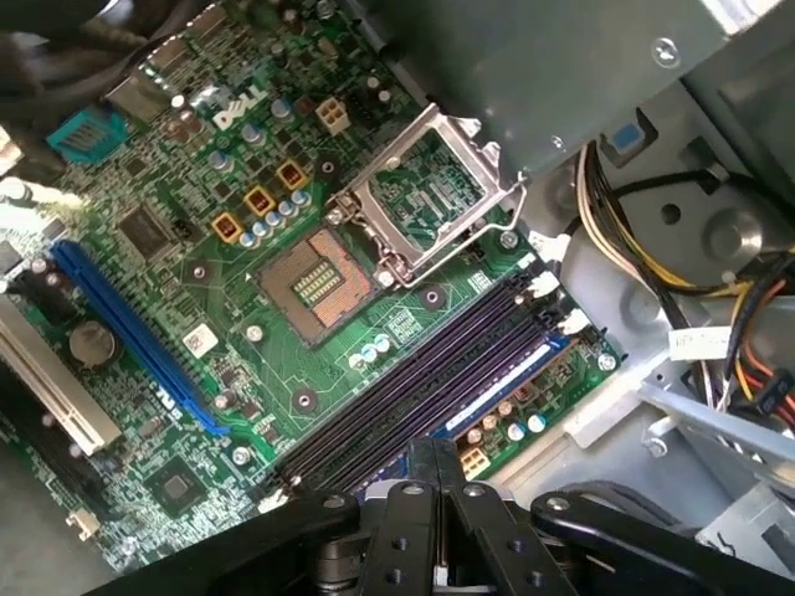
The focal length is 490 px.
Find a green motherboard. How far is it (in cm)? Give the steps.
Location: (200, 217)
Opposite edges: (21, 451), (408, 96)
Apparent size = sqrt((408 - 21)**2 + (451 - 96)**2) = 525 px
True size ~ 24.1 cm
Distance from the camera = focal length * true size / apparent size = 490 * 24.1 / 525 = 22.5 cm
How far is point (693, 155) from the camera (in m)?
0.233
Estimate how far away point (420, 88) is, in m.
0.228
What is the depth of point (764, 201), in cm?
23.3
